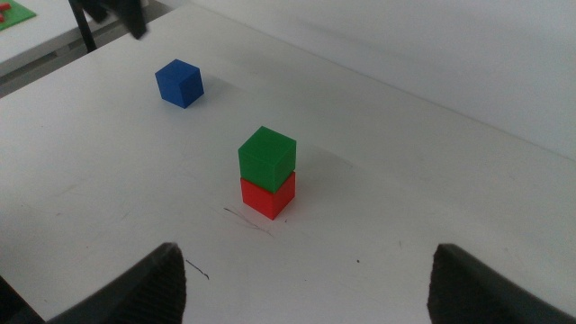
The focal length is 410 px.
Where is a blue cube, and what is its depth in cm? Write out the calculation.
Pixel: (178, 83)
Endpoints: (167, 64), (193, 101)
Size in pixels = √((193 - 167)² + (101 - 64)²) = 45 px
Real size ≈ 7.0 cm
Depth = focal length · real size / size in pixels = 410 · 7.0 / 45 = 63.8 cm
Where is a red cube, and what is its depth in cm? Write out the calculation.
Pixel: (268, 199)
Endpoints: (243, 201), (294, 194)
Size in pixels = √((294 - 243)² + (201 - 194)²) = 51 px
Real size ≈ 6.8 cm
Depth = focal length · real size / size in pixels = 410 · 6.8 / 51 = 54.7 cm
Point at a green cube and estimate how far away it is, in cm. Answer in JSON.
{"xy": [266, 154], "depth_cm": 46.4}
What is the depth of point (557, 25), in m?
0.517
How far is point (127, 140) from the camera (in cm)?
62.5
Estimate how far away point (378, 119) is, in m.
0.668
